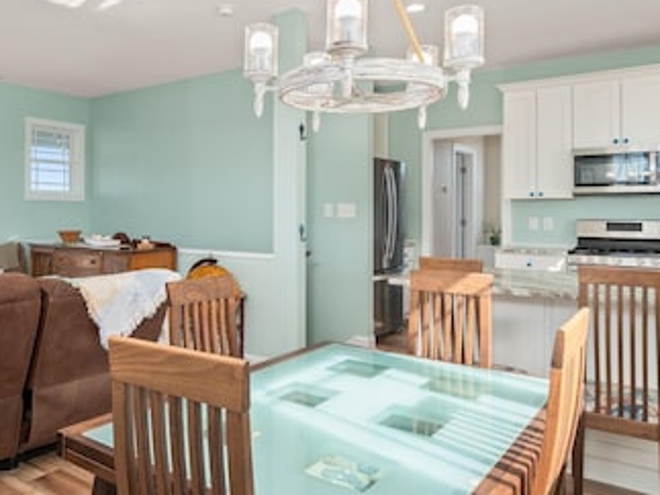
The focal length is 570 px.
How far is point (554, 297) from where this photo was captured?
2831 millimetres

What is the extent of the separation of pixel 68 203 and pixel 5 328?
463 cm

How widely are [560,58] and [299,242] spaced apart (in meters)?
3.23

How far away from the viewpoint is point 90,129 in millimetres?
6630

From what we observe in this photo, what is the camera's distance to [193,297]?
6.77 feet

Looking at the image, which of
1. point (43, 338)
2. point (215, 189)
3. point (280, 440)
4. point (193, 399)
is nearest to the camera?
point (193, 399)

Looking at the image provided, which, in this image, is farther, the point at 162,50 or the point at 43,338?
the point at 162,50

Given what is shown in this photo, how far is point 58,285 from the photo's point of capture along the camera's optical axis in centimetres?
254

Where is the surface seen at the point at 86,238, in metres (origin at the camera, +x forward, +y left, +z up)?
(6.17, 2.79, 0.10)

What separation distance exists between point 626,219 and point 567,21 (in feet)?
6.14

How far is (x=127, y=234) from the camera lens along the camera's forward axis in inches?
250

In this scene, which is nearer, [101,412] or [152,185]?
[101,412]

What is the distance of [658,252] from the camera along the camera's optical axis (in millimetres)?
5164

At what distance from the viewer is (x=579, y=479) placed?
2.52m

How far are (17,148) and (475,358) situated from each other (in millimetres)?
5507

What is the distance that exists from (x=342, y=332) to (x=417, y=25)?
2631 millimetres

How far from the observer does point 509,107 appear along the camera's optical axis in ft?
18.0

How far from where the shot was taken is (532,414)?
5.67 ft

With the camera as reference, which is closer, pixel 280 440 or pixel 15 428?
pixel 280 440

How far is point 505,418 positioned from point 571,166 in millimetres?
4096

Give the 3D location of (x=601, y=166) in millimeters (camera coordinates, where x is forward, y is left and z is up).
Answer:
(5138, -2228, 696)

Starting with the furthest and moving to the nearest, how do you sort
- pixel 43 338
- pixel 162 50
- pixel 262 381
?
pixel 162 50
pixel 43 338
pixel 262 381

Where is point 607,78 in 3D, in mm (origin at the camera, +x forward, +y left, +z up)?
(5045, -2258, 1417)
